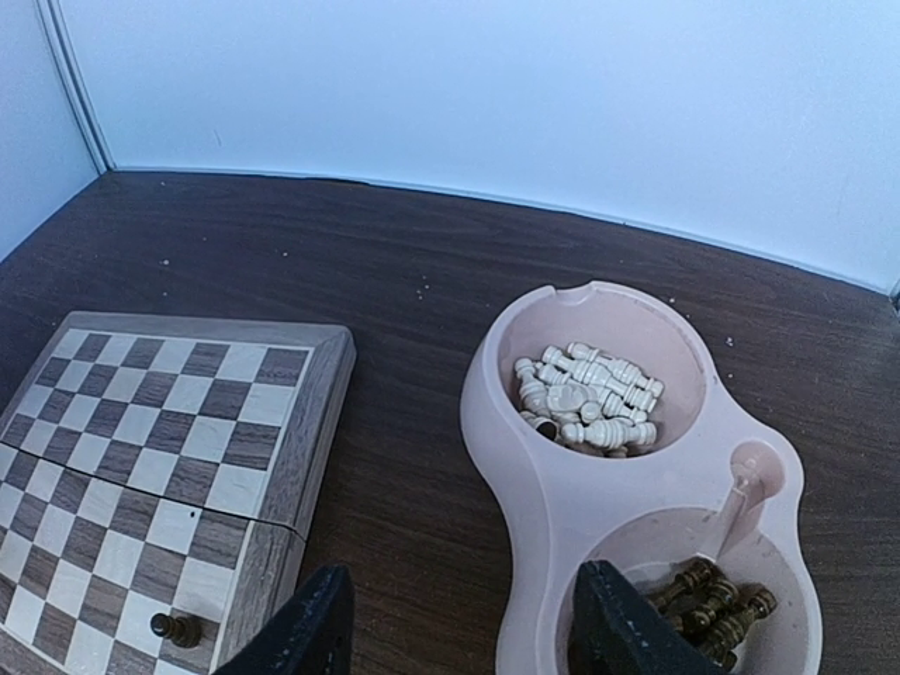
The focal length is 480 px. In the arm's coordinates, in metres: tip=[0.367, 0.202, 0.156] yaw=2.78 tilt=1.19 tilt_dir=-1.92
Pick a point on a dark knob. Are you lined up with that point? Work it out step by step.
Dark knob: pixel (179, 629)
Spot straight below the gripper: (476, 657)
Error right in the image ~ -0.137 m
Error up in the image ~ -0.006 m, ignoring height (the point only appears above the landing spot because of the viewpoint)
Image right, in the arm's axes = (cos(yaw), sin(yaw)) = (cos(2.78), sin(2.78)) = (-0.935, 0.354)
Image up, in the arm's axes = (-sin(yaw), cos(yaw)) = (-0.354, -0.935)
Move = error right * image right + error up * image up = -0.137 * (-0.935, 0.354) + (-0.006) * (-0.354, -0.935) = (0.130, -0.043) m
Goal = tip + move = (0.367, 0.202) + (0.130, -0.043) = (0.497, 0.159) m
Length of the move = sqrt(0.130**2 + (-0.043)**2) = 0.137 m
Lined up (within 0.02 m)? 0.137 >= 0.02, so no
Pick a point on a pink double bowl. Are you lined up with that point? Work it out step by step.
Pink double bowl: pixel (717, 491)
Spot straight below the gripper: (476, 657)
Error right in the image ~ 0.120 m
Error up in the image ~ 0.059 m
Image right, in the arm's axes = (cos(yaw), sin(yaw)) = (cos(2.78), sin(2.78)) = (-0.935, 0.354)
Image up, in the arm's axes = (-sin(yaw), cos(yaw)) = (-0.354, -0.935)
Move = error right * image right + error up * image up = 0.120 * (-0.935, 0.354) + 0.059 * (-0.354, -0.935) = (-0.133, -0.013) m
Goal = tip + move = (0.367, 0.202) + (-0.133, -0.013) = (0.234, 0.189) m
Length of the move = sqrt((-0.133)**2 + (-0.013)**2) = 0.134 m
Lined up (within 0.02 m)? 0.134 >= 0.02, so no
